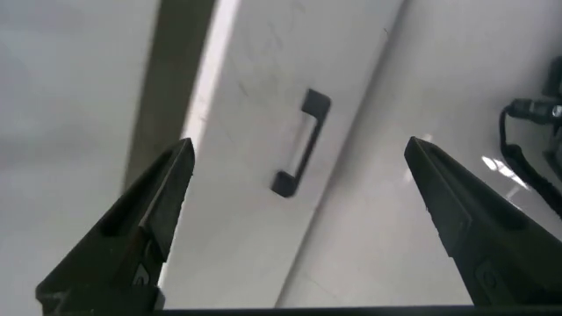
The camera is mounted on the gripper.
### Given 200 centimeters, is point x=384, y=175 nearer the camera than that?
yes

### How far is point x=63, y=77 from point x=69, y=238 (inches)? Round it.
Around 5 inches, point to point.

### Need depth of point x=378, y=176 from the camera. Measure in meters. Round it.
Close to 0.66 meters.

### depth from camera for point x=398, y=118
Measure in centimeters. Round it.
It's about 63 centimeters away.

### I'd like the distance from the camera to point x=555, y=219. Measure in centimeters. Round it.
49 centimeters, roughly.

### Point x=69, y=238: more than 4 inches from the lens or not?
yes

